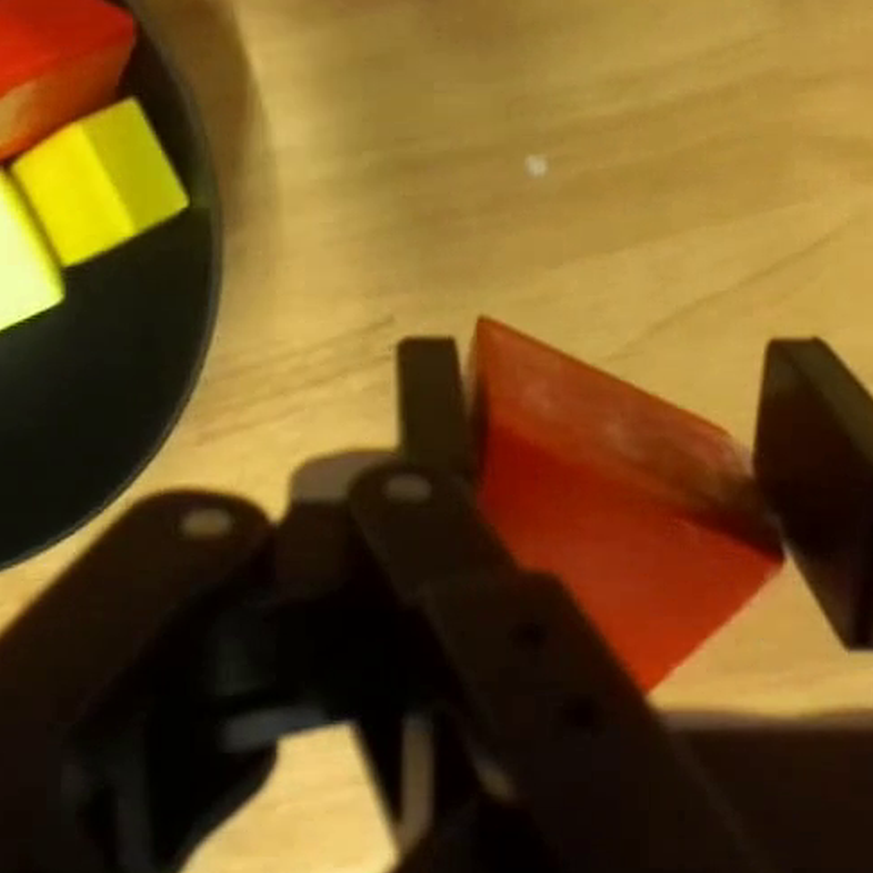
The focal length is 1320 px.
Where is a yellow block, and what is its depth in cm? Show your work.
Location: (99, 185)
Edge pixels: (68, 125), (128, 239)
Apparent span = √((128 - 68)² + (239 - 125)²) = 129 px
Actual span ≈ 2.8 cm
Distance from the camera = focal length × actual span / apparent span = 1320 × 2.8 / 129 = 28.7 cm
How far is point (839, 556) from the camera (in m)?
0.14
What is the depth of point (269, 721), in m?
0.12
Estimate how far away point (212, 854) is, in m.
0.41
